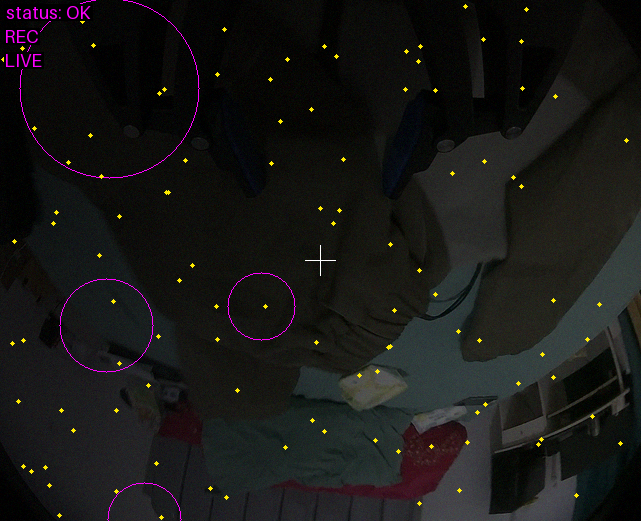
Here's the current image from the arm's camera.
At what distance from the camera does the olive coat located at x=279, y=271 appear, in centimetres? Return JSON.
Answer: {"value_cm": 11.8}
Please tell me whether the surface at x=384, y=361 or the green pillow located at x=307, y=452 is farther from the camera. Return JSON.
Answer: {"value": "green pillow located at x=307, y=452"}
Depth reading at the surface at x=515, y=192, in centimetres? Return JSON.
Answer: {"value_cm": 12.3}
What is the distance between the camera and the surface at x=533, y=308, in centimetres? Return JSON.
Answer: {"value_cm": 18.8}
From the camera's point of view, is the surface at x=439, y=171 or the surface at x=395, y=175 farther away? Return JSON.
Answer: {"value": "surface at x=439, y=171"}
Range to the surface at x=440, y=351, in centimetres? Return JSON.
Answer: {"value_cm": 30.7}
